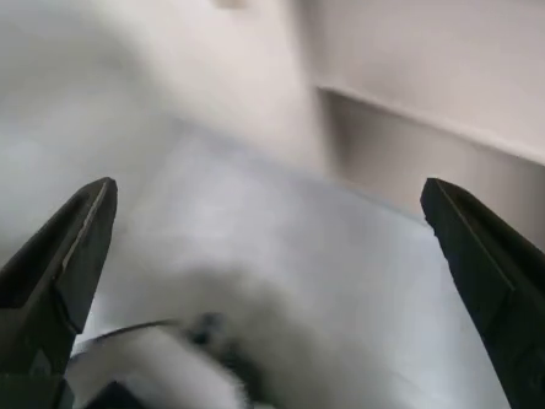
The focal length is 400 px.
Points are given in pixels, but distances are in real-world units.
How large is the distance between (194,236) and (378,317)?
43.2 centimetres

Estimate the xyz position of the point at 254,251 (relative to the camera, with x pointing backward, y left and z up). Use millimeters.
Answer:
(-879, 41, -102)

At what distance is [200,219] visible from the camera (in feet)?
3.076

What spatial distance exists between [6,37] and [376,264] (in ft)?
2.493

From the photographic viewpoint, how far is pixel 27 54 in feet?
2.020

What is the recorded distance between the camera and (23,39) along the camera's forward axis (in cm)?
60.3

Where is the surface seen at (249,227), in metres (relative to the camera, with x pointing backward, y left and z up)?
(-0.901, 0.053, -0.052)

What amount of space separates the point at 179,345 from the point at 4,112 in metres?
0.475

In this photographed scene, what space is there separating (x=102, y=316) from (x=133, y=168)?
13.83 inches

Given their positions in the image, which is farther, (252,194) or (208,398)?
(252,194)

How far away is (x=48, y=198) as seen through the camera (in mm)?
754

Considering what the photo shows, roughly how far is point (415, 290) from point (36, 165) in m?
0.749

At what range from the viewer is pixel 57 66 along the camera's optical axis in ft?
2.131

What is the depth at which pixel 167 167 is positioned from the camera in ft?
3.204

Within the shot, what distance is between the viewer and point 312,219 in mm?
878

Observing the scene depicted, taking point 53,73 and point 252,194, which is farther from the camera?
point 252,194

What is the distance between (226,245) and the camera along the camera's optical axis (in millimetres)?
898

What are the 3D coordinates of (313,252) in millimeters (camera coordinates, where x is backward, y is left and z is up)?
(-851, -84, -100)

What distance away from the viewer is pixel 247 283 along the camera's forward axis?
0.856m

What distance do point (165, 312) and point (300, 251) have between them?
1.071 feet
